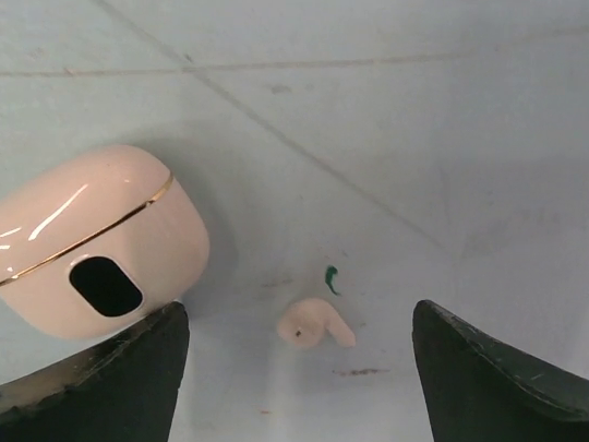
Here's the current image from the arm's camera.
Relative to my fingers, the beige-pink charging case at (x=91, y=246) is on my left.
The side of the gripper that the lid at (x=91, y=191) is on is the left.
The left/right displacement of the beige-pink earbud at (x=312, y=317) relative to the tool tip is 0.005 metres to the right.
